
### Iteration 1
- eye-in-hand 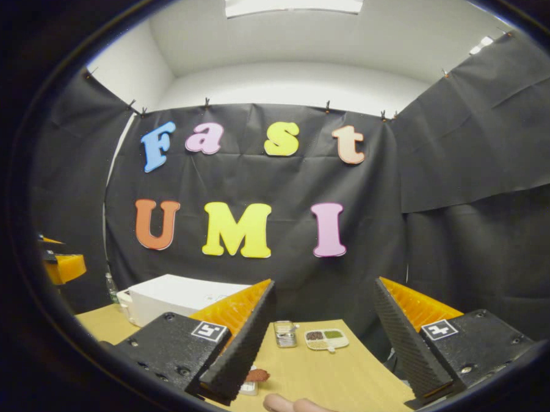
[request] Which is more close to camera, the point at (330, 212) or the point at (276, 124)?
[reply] the point at (330, 212)

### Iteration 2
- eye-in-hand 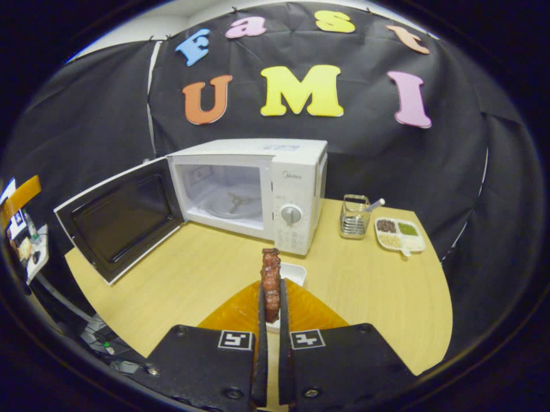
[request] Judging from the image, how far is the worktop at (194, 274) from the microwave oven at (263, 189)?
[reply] roughly 274 millimetres
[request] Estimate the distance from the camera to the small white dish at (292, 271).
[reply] roughly 351 millimetres
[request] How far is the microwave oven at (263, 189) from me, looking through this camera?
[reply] roughly 400 millimetres
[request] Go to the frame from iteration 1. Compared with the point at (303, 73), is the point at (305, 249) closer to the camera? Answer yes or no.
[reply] yes
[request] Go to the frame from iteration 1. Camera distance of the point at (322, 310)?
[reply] roughly 840 millimetres
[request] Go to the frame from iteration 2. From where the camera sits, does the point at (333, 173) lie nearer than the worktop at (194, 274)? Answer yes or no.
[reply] no
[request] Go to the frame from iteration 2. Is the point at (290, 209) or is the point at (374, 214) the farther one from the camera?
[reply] the point at (374, 214)
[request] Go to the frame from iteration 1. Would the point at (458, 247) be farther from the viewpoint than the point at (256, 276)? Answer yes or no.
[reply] no
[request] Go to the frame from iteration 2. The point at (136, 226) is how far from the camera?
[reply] roughly 391 millimetres
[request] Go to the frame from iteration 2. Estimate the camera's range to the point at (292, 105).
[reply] roughly 656 millimetres
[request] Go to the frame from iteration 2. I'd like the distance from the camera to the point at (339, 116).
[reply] roughly 612 millimetres
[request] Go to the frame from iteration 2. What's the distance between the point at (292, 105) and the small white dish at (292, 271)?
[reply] roughly 700 millimetres
